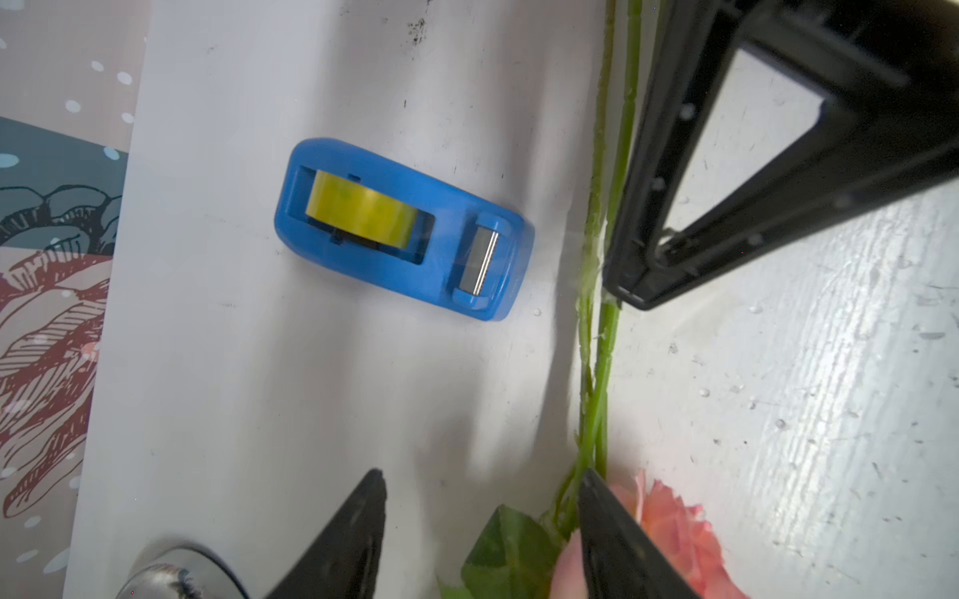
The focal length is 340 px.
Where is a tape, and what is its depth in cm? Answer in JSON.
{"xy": [362, 210], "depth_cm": 13.5}
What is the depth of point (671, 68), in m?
0.066
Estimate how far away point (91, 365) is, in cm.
31.1
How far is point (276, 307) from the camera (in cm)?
22.4
